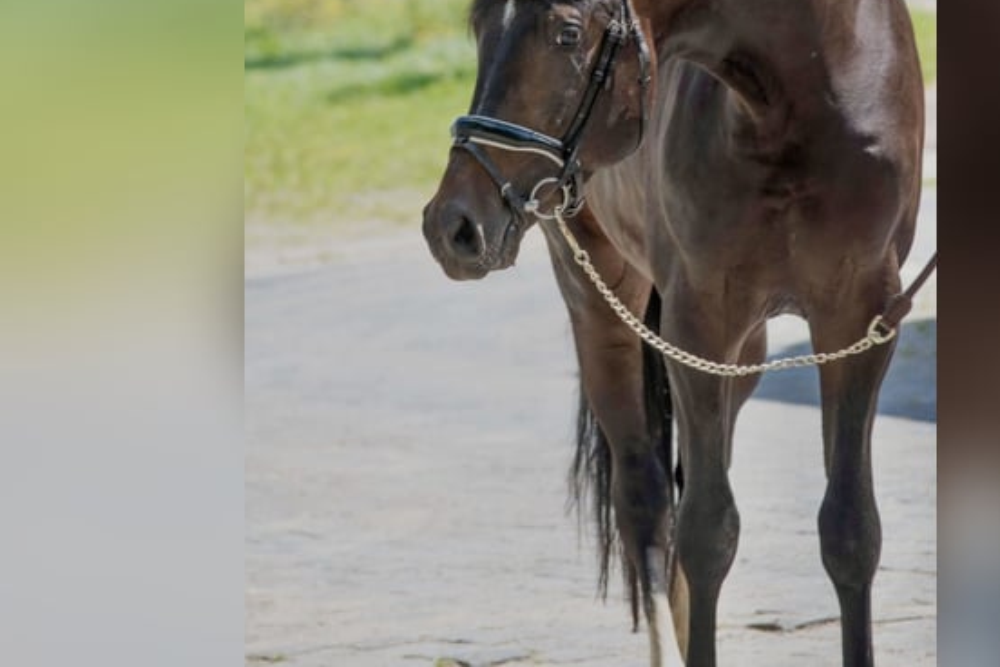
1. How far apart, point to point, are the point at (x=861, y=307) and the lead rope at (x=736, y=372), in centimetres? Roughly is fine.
Somewhere around 23 cm.
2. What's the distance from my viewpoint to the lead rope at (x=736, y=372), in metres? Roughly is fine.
Roughly 4.63 m from the viewpoint.
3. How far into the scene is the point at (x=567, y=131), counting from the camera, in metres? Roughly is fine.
It's roughly 4.24 m from the lens.
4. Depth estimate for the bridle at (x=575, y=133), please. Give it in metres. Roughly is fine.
4.25 m.
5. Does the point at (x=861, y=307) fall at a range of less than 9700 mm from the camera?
Yes.
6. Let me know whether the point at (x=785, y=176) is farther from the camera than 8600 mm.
No.
